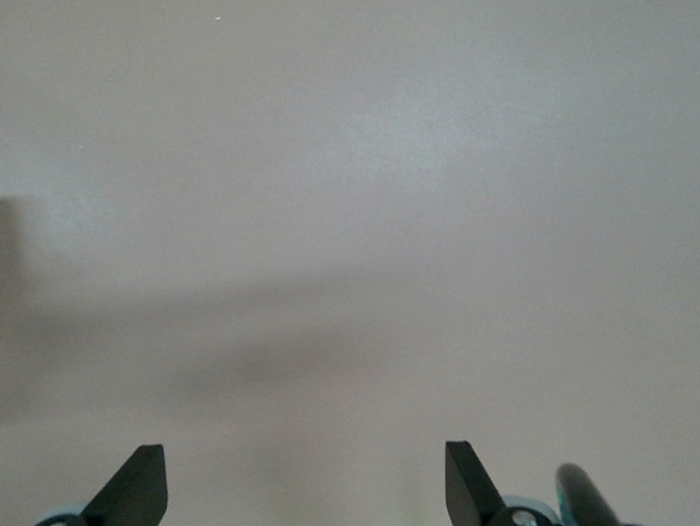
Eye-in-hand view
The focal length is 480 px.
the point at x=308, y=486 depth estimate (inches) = 26.0
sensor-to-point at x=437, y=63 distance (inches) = 23.2
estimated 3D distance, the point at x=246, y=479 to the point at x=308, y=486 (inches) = 3.5
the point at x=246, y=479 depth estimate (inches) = 26.1
